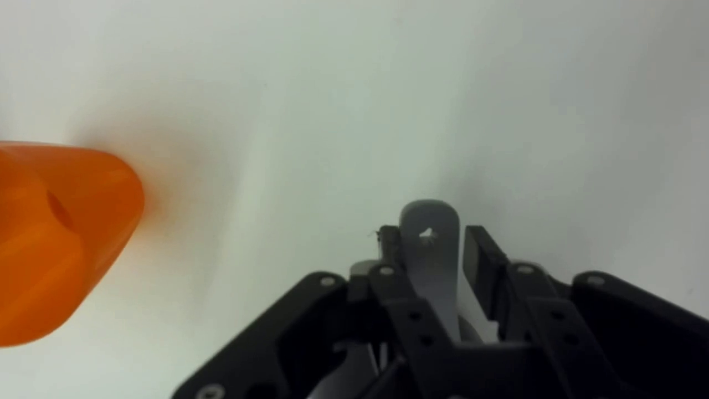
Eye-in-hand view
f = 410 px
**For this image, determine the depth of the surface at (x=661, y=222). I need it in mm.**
Around 251 millimetres.

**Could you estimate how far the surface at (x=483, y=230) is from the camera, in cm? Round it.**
I'd say 16 centimetres.

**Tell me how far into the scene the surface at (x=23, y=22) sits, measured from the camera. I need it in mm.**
Around 200 millimetres.

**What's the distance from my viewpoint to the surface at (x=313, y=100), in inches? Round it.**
That's 9 inches.

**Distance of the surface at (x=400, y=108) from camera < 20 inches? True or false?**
true

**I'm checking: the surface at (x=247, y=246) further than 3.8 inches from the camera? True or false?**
true

